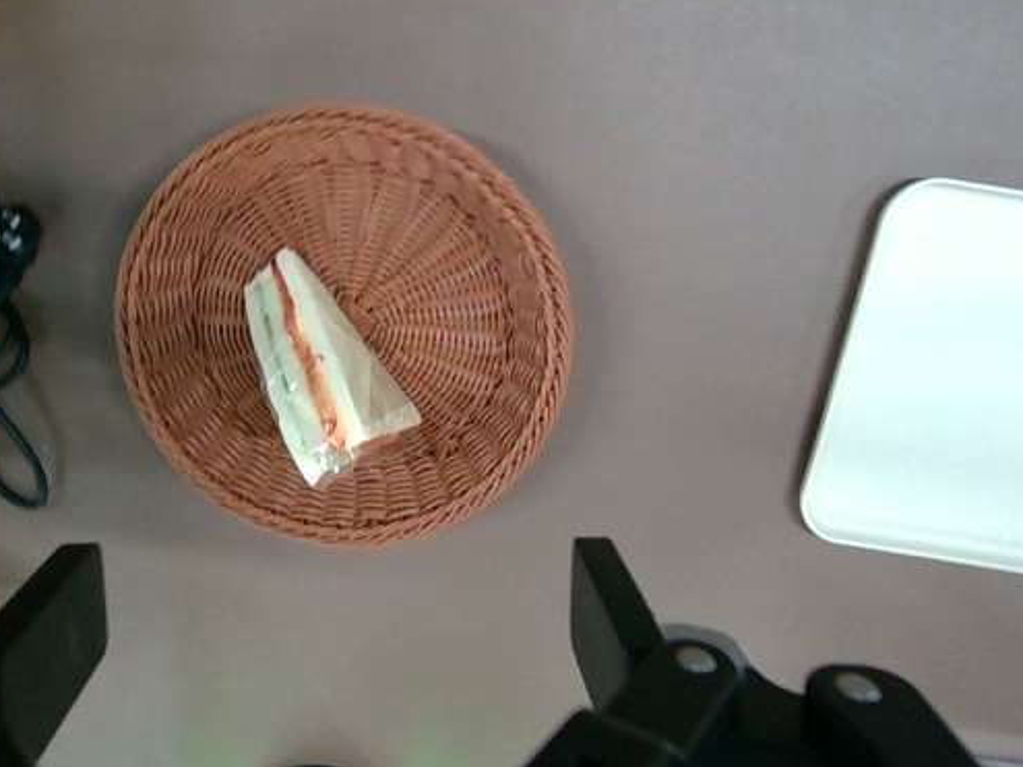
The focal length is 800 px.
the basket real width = 290 millimetres
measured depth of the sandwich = 472 millimetres
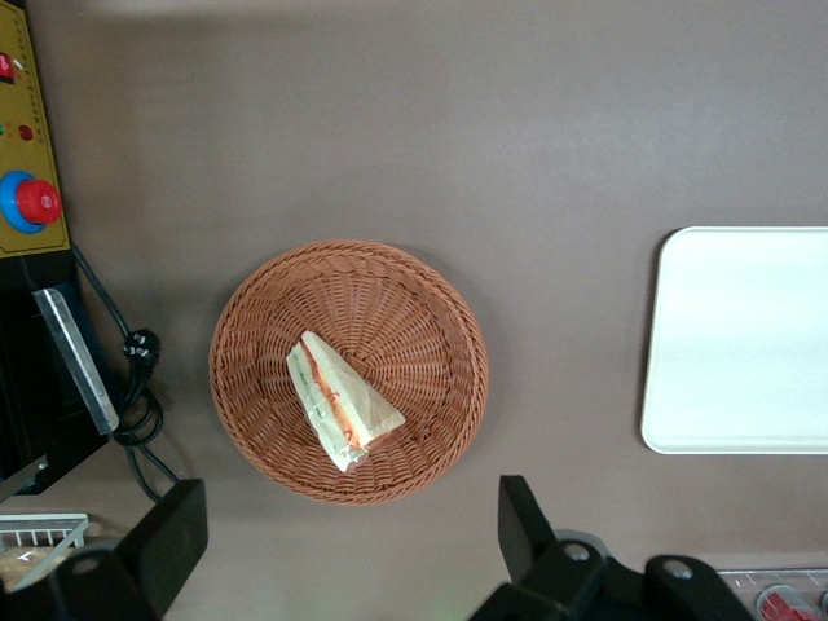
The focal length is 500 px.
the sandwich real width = 69 millimetres
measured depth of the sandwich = 488 millimetres
